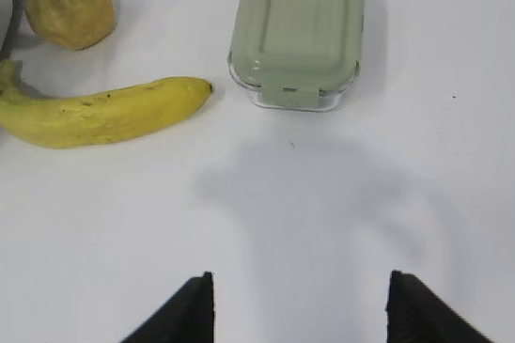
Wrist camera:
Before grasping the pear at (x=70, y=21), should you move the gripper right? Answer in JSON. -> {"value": false}
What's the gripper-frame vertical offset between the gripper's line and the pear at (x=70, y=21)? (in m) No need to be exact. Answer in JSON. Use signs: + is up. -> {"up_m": 0.05}
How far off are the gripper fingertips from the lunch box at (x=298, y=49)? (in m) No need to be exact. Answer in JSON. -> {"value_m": 0.28}
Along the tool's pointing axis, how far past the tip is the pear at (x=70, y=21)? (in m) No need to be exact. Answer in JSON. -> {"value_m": 0.34}
